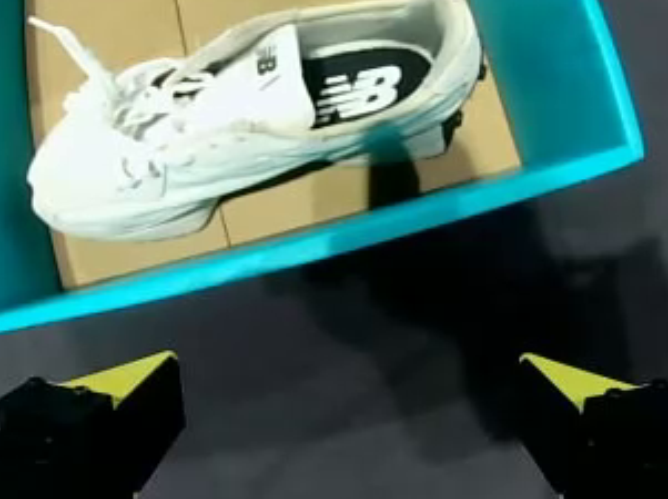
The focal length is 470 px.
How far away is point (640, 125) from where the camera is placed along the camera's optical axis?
0.997 feet

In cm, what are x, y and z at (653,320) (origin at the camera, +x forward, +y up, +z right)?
(31.8, -6.7, 26.0)

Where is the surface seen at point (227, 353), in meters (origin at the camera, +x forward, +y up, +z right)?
(0.326, -0.076, -0.076)

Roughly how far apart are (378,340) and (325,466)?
0.366 feet

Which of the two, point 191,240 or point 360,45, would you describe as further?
point 191,240

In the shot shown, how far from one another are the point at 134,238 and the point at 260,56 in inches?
6.14

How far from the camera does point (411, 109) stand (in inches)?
8.30

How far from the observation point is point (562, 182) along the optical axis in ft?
0.57

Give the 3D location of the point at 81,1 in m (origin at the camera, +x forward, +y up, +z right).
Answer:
(0.299, 0.194, -0.209)

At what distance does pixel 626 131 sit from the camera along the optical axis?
171mm

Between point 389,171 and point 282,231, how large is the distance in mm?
82

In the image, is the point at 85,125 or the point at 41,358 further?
the point at 41,358

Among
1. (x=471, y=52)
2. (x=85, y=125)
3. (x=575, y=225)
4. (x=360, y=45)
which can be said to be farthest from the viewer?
(x=575, y=225)

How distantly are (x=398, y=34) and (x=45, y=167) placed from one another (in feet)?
0.75

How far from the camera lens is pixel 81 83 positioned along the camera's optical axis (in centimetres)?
30.6

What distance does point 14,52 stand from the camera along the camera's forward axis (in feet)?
0.95

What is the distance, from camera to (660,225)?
31.0 centimetres

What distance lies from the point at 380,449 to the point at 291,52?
0.28 meters

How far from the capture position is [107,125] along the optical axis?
21.3cm

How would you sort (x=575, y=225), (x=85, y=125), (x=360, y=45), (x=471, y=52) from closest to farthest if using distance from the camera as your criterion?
(x=471, y=52) → (x=85, y=125) → (x=360, y=45) → (x=575, y=225)

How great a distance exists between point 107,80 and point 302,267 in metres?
0.17

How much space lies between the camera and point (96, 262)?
0.32 m

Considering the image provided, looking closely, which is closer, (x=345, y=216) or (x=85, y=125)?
(x=85, y=125)
